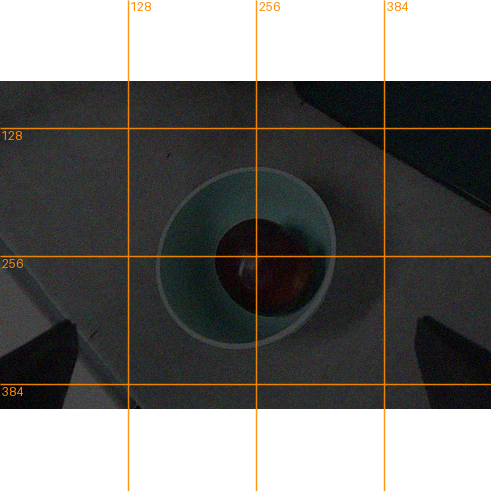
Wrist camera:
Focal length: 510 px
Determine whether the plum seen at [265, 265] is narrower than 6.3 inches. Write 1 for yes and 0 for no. 1
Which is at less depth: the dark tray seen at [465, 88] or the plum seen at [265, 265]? The plum
